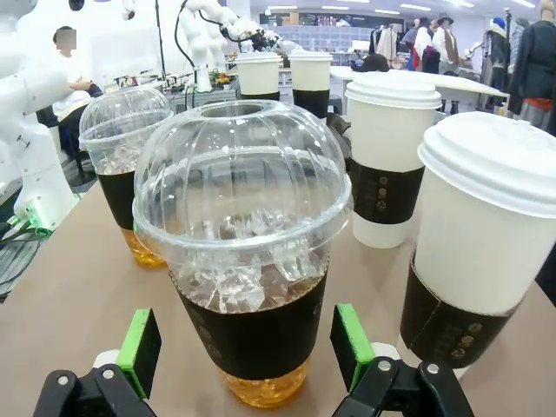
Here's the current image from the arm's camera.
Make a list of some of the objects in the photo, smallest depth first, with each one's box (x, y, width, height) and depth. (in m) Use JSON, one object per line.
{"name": "clear plastic cup", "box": [133, 100, 219, 307], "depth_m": 0.097}
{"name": "white paper cup", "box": [401, 113, 155, 256], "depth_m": 0.107}
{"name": "clear plastic cup", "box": [79, 87, 94, 181], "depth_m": 0.231}
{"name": "white paper cup", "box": [346, 73, 94, 175], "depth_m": 0.236}
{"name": "white paper cup", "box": [235, 52, 46, 48], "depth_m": 0.535}
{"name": "white table", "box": [331, 66, 178, 46], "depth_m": 1.601}

